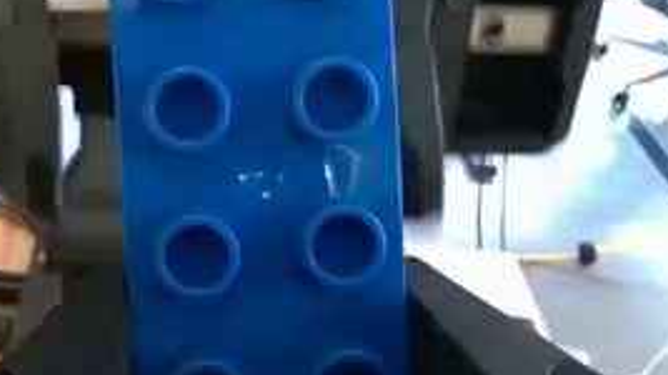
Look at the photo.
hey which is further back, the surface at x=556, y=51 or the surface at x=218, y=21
surface at x=556, y=51
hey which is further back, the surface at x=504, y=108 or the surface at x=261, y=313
surface at x=504, y=108
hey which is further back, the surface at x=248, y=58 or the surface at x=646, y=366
surface at x=646, y=366
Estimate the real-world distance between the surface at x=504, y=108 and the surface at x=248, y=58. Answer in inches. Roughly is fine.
5
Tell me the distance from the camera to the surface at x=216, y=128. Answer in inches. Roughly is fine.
4
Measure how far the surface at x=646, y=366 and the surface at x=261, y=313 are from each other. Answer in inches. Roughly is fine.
87
